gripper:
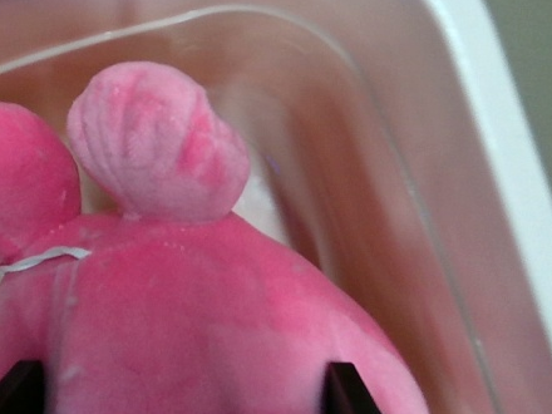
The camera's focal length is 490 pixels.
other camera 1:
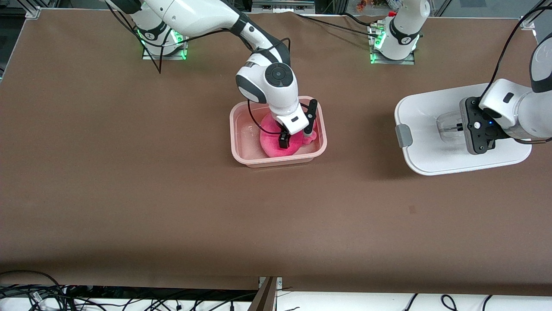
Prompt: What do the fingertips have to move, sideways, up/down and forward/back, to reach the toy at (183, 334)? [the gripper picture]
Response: Left: 1 mm / up: 20 mm / back: 15 mm

